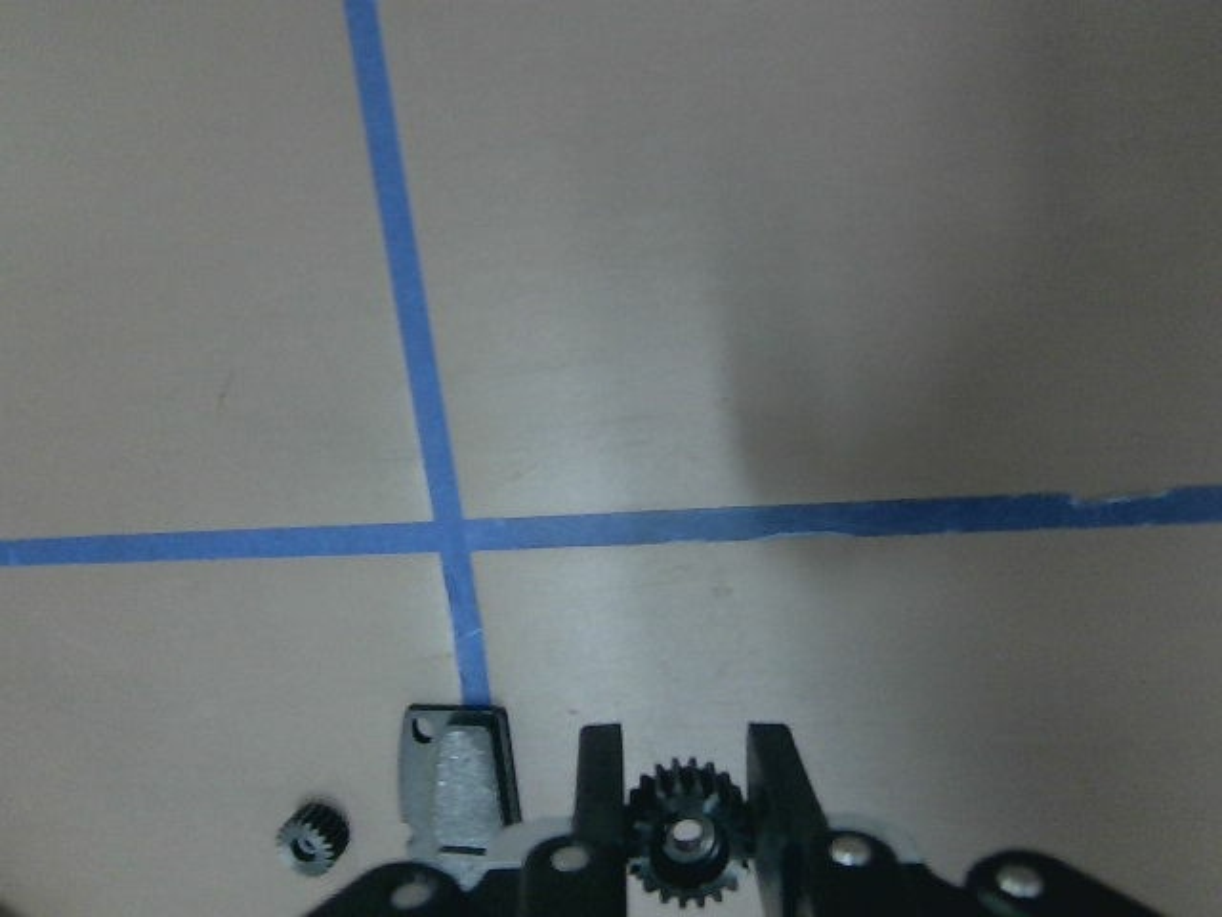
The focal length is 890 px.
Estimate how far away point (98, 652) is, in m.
0.316
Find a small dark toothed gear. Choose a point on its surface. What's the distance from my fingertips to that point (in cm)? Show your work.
Where the fingertips would meet: at (684, 779), depth ~ 16.0 cm
Small dark toothed gear: at (312, 839), depth ~ 29.7 cm
Forward = object depth - fingertip depth = 29.7 - 16.0 = 13.7 cm
Right of the fingertips ~ -11.5 cm
Down from the fingertips ~ 6.9 cm
Straight-line distance = sqrt(forward**2 + right**2 + down**2) = sqrt(13.7**2 + (-11.5)**2 + 6.9**2) = 19.2 cm
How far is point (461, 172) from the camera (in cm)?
25.3
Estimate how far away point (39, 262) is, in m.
0.291
